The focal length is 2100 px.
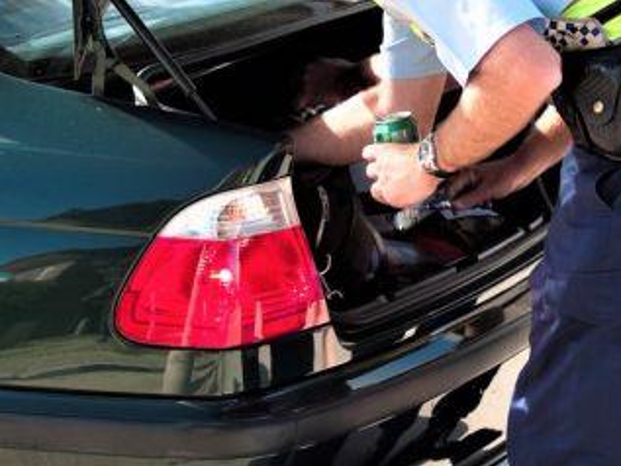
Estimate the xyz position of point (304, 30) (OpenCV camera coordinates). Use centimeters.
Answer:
(-1, -39, 402)

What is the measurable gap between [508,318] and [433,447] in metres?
0.30

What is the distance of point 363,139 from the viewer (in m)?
3.52

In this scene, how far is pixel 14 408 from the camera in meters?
3.13

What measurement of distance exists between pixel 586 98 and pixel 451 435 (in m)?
0.72

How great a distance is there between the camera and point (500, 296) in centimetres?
363

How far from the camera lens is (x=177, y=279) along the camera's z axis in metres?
3.13

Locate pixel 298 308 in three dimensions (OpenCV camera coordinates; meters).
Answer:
(-0.02, 0.12, 3.22)

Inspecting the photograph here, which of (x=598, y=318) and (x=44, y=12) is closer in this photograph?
(x=598, y=318)

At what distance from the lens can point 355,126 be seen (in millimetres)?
3526

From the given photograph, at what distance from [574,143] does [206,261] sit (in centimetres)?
57

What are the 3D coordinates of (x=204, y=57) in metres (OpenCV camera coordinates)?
(-0.19, -0.32, 3.83)

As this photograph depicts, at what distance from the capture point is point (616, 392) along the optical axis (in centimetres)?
315

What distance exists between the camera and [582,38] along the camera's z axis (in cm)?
302

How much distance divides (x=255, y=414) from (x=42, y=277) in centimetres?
38

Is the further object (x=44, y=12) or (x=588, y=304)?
(x=44, y=12)

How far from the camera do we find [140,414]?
123 inches

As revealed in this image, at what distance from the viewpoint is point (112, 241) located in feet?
10.3

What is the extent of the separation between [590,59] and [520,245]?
81cm

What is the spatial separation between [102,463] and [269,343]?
0.31 metres
